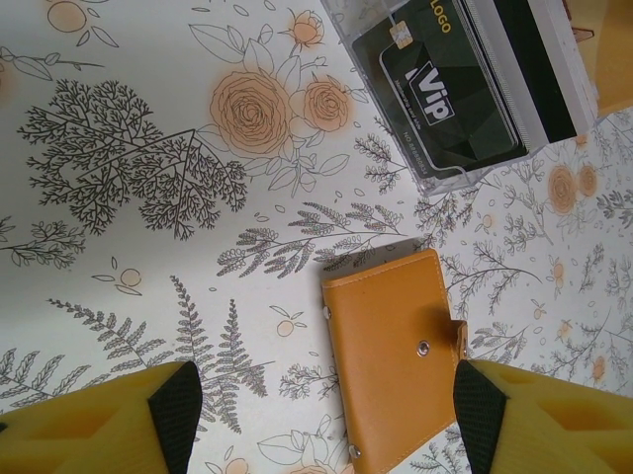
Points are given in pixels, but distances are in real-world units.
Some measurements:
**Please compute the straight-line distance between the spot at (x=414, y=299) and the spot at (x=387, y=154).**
About 8.3 cm

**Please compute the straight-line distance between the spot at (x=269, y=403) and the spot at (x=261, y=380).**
About 1.2 cm

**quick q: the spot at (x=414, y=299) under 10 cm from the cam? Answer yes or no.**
No

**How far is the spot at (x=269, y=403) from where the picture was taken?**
About 18.3 cm

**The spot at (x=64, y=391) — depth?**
About 14.3 cm

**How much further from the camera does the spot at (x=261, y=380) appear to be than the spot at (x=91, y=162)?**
About 3.3 cm

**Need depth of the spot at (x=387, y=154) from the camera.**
About 22.0 cm

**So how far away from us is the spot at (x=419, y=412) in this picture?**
About 21.1 cm

